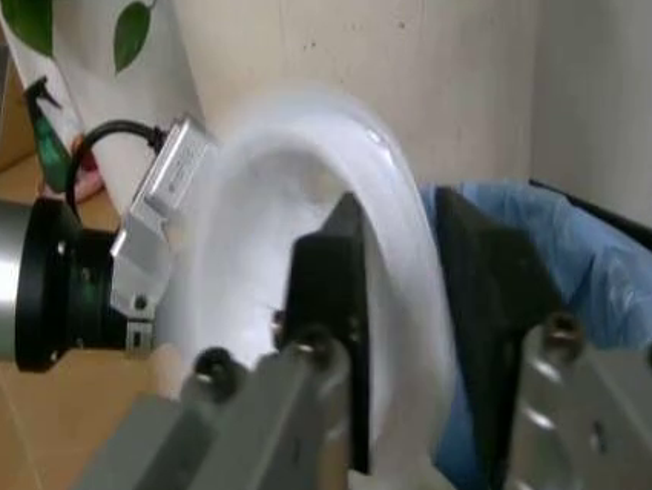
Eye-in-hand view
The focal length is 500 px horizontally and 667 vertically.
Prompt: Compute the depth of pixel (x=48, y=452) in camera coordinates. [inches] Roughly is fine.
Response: 33

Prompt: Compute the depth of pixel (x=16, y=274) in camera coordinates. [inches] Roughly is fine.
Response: 10

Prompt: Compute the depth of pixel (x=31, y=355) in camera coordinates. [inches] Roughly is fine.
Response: 10

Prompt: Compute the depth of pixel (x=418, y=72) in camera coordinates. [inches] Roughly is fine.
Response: 16

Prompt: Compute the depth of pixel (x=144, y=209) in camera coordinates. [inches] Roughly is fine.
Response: 11

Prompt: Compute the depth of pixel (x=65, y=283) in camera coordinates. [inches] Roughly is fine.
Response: 10

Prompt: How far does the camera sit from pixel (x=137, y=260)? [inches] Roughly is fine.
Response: 11

